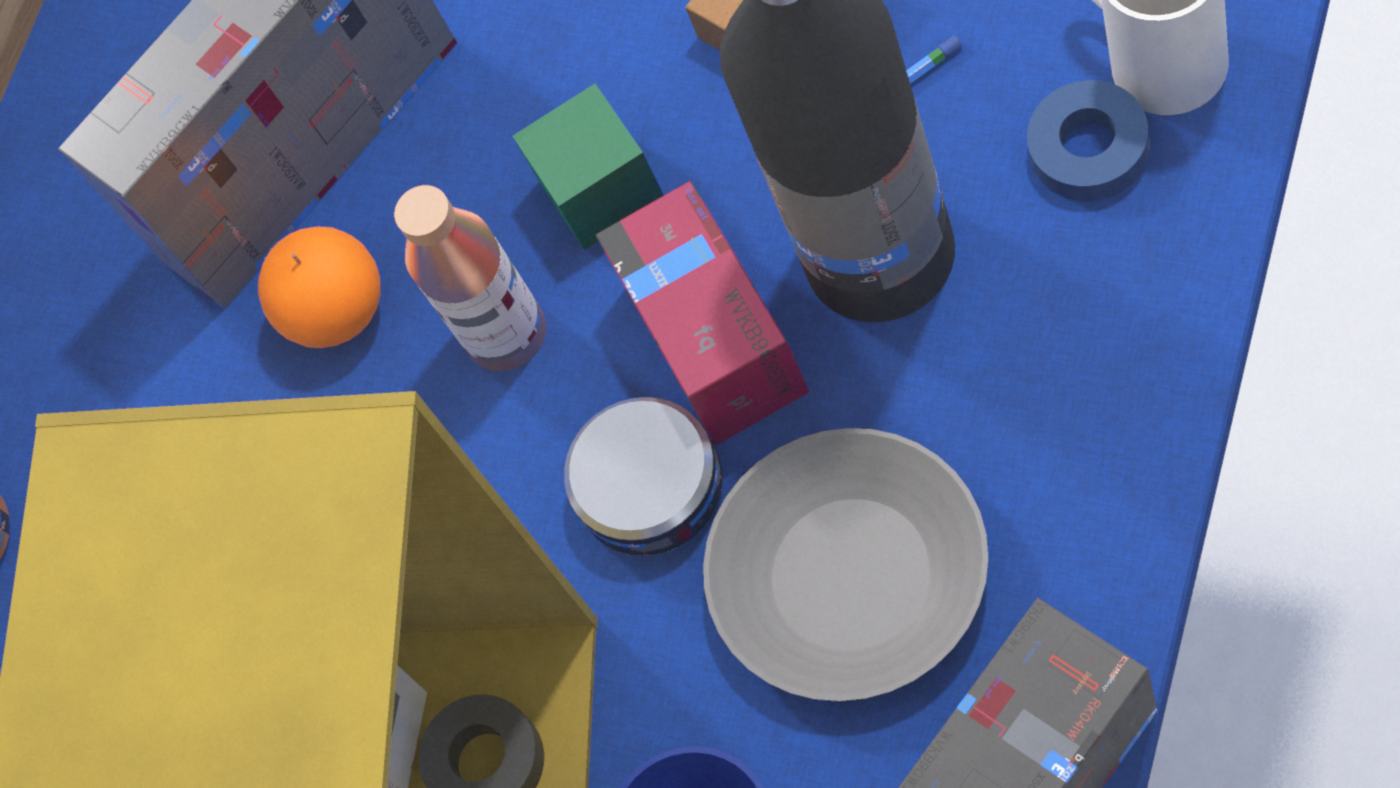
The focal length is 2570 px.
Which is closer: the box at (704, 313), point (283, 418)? Point (283, 418) is closer.
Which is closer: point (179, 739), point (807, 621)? Point (179, 739) is closer.
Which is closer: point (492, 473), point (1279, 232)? Point (492, 473) is closer.
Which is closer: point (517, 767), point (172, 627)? Point (172, 627) is closer.
